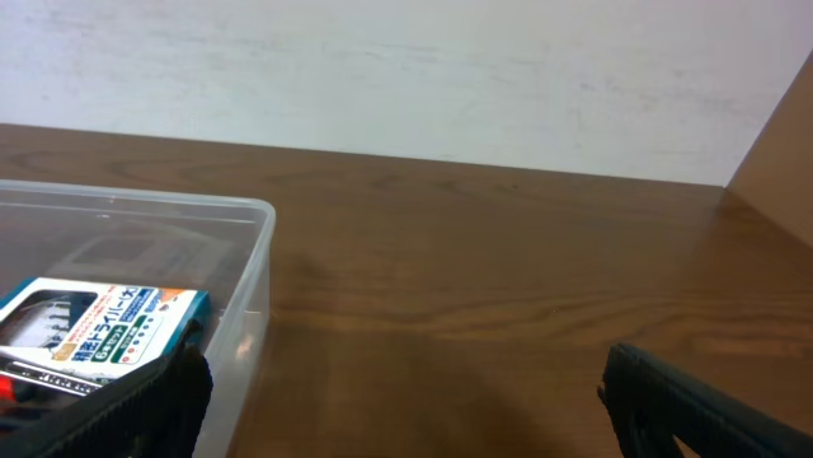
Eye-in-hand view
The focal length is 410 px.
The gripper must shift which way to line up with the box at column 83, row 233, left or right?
Horizontally, the box at column 83, row 233 is offset from the gripper to the left.
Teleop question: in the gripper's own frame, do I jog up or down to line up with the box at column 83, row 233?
In the gripper's frame, pointing straight at the box at column 83, row 233 requires the gripper to move down.
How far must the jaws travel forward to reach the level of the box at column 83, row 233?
Projected onto the approach axis, the distance from the fingertips to the box at column 83, row 233 comes to 192 millimetres.
